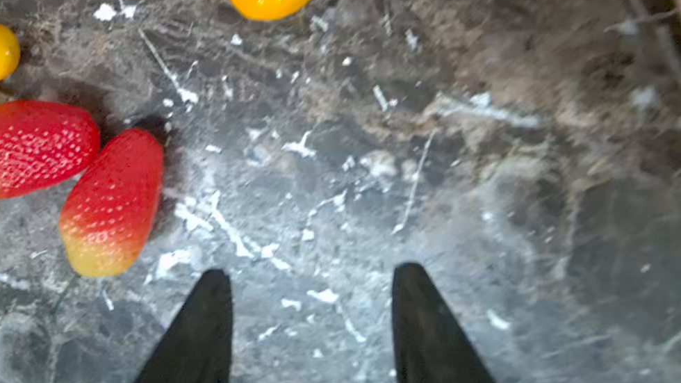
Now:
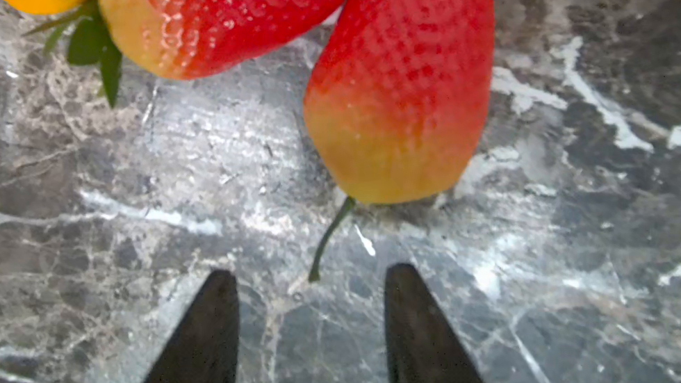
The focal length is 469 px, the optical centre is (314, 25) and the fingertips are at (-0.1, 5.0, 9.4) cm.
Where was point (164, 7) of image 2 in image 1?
out of view
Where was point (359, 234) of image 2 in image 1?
[105, 296]
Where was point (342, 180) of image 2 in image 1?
[72, 262]
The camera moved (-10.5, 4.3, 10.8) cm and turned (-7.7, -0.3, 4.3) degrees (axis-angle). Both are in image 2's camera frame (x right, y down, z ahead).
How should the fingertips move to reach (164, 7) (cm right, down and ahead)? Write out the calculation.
In image 1: out of view, so can't triangulate
Depth ≈ 10.1 cm
Right of the camera = (x − centre x) × depth ÷ focal length = (164 − 314) × 10.1 ÷ 469 = -3.2 cm
Down from the camera = (y − centre y) × depth ÷ focal length = (7 − 25) × 10.1 ÷ 469 = -0.4 cm
From the fingertips = (right, down, depth) − fingertips = (-3.2, -0.4, 10.1) − (-0.1, 5.0, 9.4) = (-3.1, -5.4, 0.7) cm
Is that point where the fingertips would close? no
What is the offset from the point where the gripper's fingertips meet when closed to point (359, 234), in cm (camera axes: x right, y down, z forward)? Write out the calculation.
In image 1: (105, 296)
Lens distortion: small
Without the rotation = (105, 296) rotated by (7.7, 0.3, -4.3) degrees = (139, 231)
Disparity in x = 139 − 359 = -220 px
Pixels from centre = 139 − 314 = -175 px
Depth = (focal length × move right − pixels from centre × move ahead) ÷ disparity = (469 × (-10.5) − (-175) × 10.8) ÷ (-220) = (-4924.5 − (-1890)) ÷ (-220) = -3034.5 ÷ (-220) = 13.8 cm
Right of the camera ≈ 1.3 cm
Down from the camera ≈ 5.8 cm
From the fingertips = (right, down, depth) − fingertips = (1.3, 5.8, 13.8) − (-0.1, 5.0, 9.4) = (1.4, 0.8, 4.4) cm
Is that point where the fingertips would close? no
